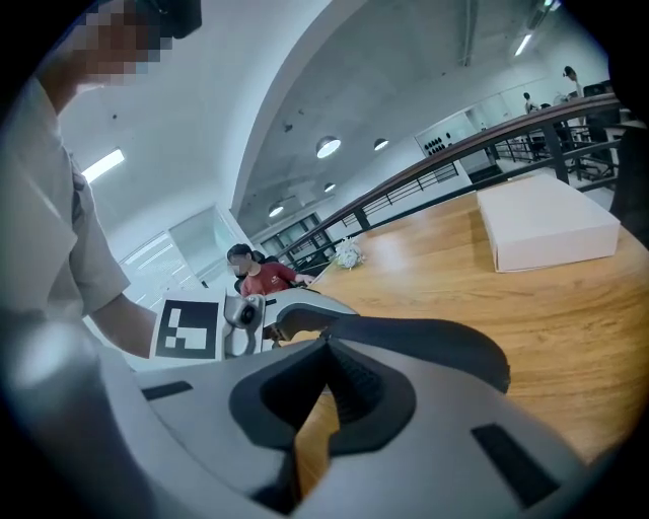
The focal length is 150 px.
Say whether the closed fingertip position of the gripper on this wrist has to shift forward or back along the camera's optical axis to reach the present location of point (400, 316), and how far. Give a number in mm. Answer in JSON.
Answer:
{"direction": "forward", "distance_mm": 148}

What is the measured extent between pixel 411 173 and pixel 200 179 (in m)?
2.685

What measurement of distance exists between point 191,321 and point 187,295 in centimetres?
2.6

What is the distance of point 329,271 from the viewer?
0.719 meters

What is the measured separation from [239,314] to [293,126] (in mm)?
3671

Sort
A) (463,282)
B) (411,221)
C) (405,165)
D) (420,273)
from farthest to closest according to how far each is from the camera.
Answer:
(405,165) > (411,221) > (420,273) > (463,282)

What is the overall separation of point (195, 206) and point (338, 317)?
3.110 meters

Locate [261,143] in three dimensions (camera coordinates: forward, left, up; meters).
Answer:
(1.387, 0.742, 1.351)

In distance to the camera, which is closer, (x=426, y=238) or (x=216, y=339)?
(x=216, y=339)

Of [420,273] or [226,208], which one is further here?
[226,208]

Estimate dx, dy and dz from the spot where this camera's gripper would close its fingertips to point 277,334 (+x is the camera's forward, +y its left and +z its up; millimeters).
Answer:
(52, 49, -27)

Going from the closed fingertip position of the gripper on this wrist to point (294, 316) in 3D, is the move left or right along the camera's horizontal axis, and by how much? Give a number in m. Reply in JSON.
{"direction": "left", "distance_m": 0.029}

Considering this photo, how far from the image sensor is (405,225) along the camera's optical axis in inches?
25.47

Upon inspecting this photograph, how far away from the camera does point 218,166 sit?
70.10 inches

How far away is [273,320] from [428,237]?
0.492 metres

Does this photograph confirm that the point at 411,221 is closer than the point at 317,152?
Yes

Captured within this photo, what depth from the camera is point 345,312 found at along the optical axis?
0.160m

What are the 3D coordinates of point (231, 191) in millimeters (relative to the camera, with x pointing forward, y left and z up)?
(2015, 1473, 1116)

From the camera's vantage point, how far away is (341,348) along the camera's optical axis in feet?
0.290

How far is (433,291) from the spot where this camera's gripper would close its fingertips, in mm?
254

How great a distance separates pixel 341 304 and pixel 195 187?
9.378 ft

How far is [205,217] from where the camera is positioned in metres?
2.238

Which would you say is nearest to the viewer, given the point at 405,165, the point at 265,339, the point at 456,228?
the point at 265,339

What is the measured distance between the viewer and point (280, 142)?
267.3cm

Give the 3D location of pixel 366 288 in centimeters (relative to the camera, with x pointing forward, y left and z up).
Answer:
(40.7, -10.8, -6.9)

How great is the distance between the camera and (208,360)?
86 millimetres

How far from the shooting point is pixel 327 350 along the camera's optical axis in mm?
95
